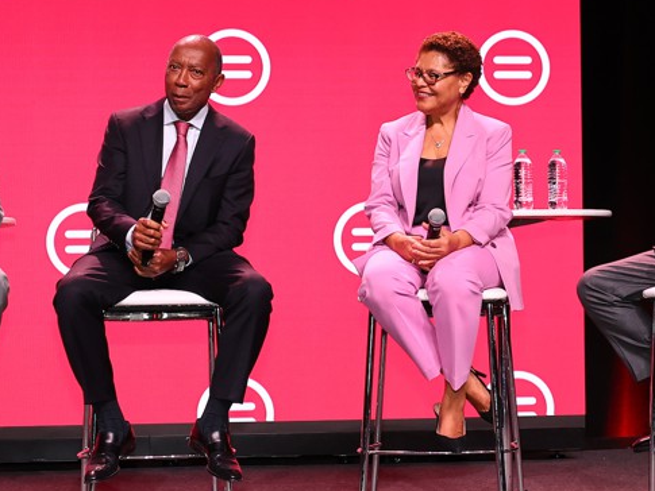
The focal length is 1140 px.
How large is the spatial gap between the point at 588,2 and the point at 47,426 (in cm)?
312

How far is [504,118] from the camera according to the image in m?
5.18

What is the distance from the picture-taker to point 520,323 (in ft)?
17.1

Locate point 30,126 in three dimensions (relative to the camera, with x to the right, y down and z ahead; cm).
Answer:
(-130, -52, 497)

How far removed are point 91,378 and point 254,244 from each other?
1.79 m

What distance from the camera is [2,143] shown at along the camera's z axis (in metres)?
4.95

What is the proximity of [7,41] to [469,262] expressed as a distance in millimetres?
2494

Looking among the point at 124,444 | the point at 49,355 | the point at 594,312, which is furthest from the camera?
the point at 49,355

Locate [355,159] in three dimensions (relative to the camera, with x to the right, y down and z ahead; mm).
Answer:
(128, -387, 5131)

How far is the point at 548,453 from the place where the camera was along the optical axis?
5.17m

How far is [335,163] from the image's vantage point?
5.12 meters

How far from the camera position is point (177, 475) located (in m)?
4.77

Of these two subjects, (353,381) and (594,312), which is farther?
(353,381)

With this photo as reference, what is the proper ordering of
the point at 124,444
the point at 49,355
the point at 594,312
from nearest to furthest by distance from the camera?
the point at 124,444 < the point at 594,312 < the point at 49,355

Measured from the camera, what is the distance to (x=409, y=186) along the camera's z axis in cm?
386

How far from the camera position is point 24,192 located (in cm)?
496

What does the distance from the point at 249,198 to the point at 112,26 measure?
5.08ft

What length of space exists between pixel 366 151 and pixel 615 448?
71.8 inches

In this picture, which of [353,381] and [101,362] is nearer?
[101,362]

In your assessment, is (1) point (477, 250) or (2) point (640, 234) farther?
(2) point (640, 234)

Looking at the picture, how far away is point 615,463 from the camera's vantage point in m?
5.06

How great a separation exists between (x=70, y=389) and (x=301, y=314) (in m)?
1.07

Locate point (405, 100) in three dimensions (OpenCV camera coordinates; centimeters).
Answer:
(35, -66, 515)
